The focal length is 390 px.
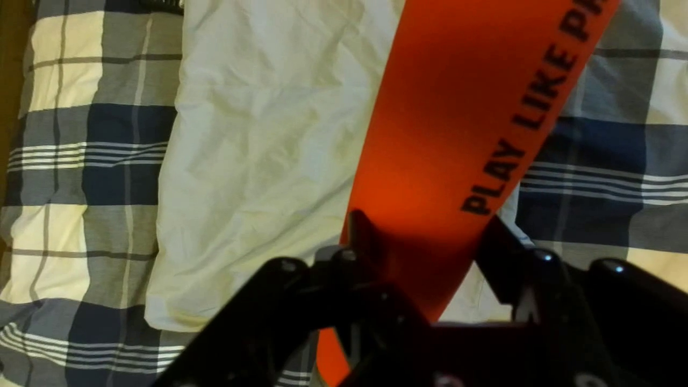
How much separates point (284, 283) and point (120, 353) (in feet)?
2.05

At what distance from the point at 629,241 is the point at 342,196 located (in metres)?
0.35

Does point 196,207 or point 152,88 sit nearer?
point 196,207

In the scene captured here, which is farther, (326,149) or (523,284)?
(326,149)

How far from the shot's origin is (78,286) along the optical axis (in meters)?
0.61

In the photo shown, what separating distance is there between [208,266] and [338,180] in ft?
0.73

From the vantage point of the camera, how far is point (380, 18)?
0.52 metres

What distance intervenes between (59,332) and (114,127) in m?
0.33

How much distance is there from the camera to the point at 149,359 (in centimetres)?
59.1

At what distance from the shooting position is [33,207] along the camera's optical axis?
2.059ft

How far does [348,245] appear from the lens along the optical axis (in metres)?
0.13

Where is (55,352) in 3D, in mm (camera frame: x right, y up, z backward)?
(-449, -243, -609)

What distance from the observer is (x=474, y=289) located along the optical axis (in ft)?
1.51

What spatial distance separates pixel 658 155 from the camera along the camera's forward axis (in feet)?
1.49

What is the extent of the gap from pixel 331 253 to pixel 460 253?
0.05 meters

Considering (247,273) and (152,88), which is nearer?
(247,273)

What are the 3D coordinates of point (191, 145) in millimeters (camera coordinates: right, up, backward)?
(-225, 71, -572)

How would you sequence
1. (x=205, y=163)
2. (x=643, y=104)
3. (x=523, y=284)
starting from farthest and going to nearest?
(x=205, y=163) → (x=643, y=104) → (x=523, y=284)

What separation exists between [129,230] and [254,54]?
327 mm

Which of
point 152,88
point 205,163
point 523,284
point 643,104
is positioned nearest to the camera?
point 523,284

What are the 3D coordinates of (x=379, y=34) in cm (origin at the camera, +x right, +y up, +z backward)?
(4.2, 21.1, -51.7)

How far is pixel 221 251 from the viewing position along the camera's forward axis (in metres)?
0.56

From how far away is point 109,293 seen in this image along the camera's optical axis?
23.94 inches
